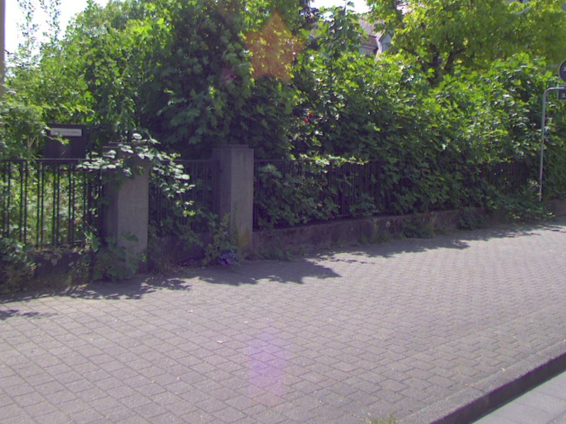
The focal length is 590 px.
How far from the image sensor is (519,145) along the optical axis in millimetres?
14614

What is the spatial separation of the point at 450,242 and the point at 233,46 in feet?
15.7

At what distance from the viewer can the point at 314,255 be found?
8.32 metres

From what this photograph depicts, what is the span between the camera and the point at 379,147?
413 inches

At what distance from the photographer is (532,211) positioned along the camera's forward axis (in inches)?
547

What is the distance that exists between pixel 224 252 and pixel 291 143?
271 cm

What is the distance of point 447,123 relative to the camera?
12076 mm

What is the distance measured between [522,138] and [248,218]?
32.8ft

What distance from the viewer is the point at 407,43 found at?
2530 centimetres

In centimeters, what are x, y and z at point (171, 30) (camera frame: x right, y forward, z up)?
(-173, 891, 271)

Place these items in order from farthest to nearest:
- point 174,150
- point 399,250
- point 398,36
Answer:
point 398,36 → point 399,250 → point 174,150

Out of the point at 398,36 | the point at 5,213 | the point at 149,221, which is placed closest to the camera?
the point at 5,213

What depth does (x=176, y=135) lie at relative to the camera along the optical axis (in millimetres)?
8559

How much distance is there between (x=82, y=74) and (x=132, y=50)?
5.32 feet

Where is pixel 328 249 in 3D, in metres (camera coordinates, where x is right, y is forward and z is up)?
(0.63, 8.72, -0.52)

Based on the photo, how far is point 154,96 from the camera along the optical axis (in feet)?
28.7

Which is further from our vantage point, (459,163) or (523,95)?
(523,95)

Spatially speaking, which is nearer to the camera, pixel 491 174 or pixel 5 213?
pixel 5 213

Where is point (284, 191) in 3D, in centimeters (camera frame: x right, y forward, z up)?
(0, 863, 28)

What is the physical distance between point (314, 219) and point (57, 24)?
20.8 ft

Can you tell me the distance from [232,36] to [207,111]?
3.83ft

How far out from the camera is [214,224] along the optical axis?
781 cm
